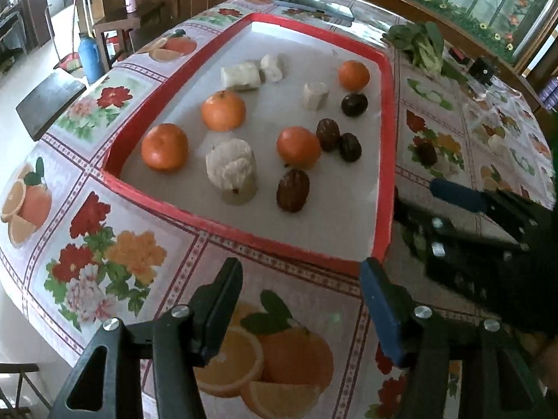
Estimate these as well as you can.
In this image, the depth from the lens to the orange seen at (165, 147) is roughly 0.145 meters.
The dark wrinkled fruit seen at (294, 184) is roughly 0.020 meters across.
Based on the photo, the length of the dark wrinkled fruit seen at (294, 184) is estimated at 0.030 meters.
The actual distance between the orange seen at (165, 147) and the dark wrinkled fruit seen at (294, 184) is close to 0.090 meters.
